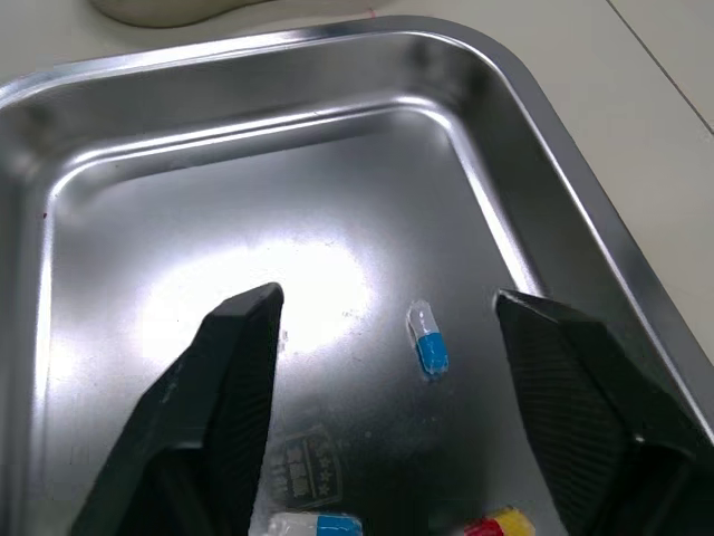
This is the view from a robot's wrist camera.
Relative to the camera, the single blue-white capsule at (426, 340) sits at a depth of 5 inches.
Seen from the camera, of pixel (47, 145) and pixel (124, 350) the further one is pixel (47, 145).
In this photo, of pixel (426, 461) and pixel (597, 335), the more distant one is pixel (426, 461).
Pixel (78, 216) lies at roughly 6 inches from the camera.
